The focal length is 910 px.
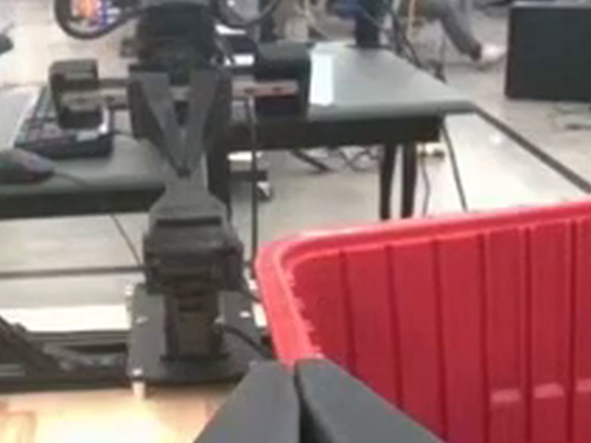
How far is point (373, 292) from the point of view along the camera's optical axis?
25.14 inches

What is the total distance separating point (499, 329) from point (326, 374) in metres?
0.586

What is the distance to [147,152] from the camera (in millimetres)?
1313

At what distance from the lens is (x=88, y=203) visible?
48.13 inches

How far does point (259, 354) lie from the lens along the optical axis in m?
0.850

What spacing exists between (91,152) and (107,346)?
0.479 meters

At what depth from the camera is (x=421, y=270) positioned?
25.21 inches

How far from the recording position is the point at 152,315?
0.902 meters

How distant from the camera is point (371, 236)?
2.084 feet

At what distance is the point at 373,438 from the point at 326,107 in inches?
52.79

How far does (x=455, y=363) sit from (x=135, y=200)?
0.658 metres

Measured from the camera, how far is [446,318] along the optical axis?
2.148 feet

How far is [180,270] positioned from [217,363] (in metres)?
0.097

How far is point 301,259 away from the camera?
2.031 feet

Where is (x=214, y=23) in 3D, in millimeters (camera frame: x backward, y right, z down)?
(-636, -58, -138)

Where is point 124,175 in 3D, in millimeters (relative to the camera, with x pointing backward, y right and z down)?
(-1225, -235, -63)

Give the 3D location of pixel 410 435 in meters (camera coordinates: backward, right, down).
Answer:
(-0.084, 0.010, 0.020)
